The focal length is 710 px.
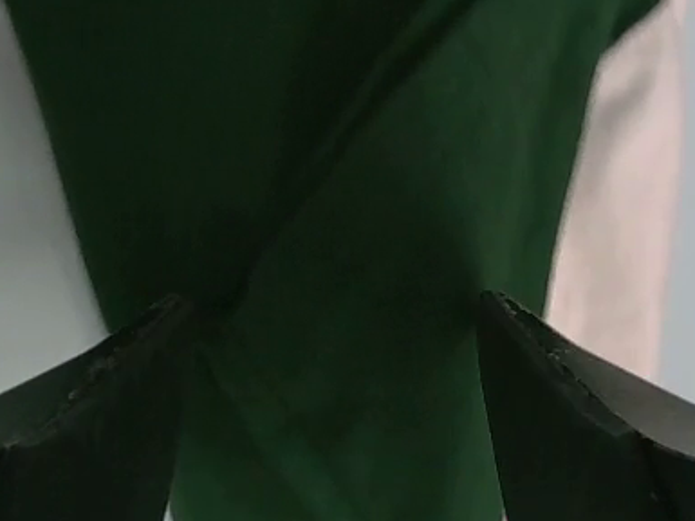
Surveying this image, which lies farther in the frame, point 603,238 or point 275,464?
point 603,238

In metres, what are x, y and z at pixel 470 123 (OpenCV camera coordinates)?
(0.026, -0.030, 0.151)

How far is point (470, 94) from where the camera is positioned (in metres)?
0.150

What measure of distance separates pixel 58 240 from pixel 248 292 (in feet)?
0.156

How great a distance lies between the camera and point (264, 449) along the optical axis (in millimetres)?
160

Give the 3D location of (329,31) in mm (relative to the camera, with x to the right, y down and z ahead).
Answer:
(-4, -51, 153)

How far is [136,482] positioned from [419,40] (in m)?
0.103

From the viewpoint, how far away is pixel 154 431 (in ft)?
0.390

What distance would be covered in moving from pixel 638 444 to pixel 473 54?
3.91 inches

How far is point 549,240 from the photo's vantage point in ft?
0.588

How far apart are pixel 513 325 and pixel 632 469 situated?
0.167ft

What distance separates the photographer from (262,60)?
0.151 m

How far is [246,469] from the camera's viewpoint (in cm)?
16.6

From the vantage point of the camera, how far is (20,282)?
16.1 centimetres

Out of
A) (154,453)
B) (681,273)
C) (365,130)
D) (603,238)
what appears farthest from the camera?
(681,273)

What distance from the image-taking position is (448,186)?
0.494ft

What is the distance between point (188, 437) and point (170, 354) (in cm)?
4.2

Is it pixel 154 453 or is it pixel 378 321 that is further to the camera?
pixel 378 321

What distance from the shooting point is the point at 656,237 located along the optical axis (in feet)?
0.800

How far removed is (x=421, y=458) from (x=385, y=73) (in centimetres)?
8.7

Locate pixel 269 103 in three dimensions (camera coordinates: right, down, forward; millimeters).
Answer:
(-17, -35, 152)

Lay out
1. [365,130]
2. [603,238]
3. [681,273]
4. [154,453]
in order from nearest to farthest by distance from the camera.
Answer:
[154,453]
[365,130]
[603,238]
[681,273]

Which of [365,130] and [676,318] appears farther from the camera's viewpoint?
[676,318]
